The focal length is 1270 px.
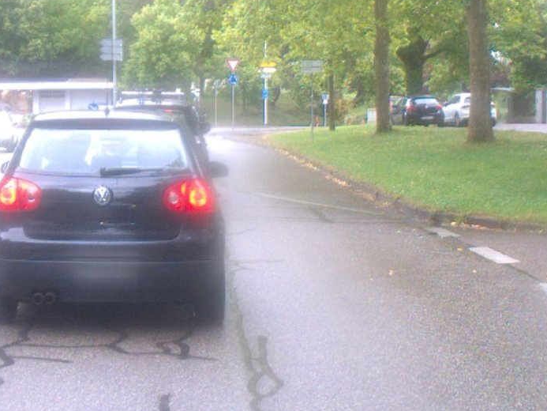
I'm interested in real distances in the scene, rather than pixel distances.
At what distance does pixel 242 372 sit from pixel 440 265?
540 centimetres

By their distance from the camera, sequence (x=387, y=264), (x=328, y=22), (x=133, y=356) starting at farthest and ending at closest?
(x=328, y=22)
(x=387, y=264)
(x=133, y=356)

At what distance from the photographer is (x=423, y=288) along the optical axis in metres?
11.2

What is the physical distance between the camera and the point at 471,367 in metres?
7.92

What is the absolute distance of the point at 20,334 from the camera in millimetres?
8614

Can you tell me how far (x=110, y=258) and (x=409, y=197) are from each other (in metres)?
12.8

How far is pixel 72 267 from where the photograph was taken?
811cm

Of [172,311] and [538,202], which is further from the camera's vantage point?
[538,202]

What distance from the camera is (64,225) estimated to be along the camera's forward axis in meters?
8.38

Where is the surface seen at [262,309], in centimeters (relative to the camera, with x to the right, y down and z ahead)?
(-9, 75, 982)

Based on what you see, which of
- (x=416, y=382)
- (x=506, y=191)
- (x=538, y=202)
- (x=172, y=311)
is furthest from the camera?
(x=506, y=191)

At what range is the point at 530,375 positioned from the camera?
7.69 m

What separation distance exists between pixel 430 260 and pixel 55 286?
221 inches

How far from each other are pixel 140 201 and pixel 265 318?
1.53 m

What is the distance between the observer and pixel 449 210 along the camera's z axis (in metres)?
18.5

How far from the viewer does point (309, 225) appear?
1686 cm

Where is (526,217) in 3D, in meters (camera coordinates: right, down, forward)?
(3.33, 0.14, 17.26)

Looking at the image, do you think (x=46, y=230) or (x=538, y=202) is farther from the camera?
(x=538, y=202)

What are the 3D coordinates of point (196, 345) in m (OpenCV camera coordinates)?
(-0.50, 0.86, 8.31)

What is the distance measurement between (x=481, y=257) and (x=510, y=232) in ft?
9.32

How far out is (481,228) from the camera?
675 inches

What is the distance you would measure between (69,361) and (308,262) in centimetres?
517

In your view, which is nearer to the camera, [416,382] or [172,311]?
[416,382]
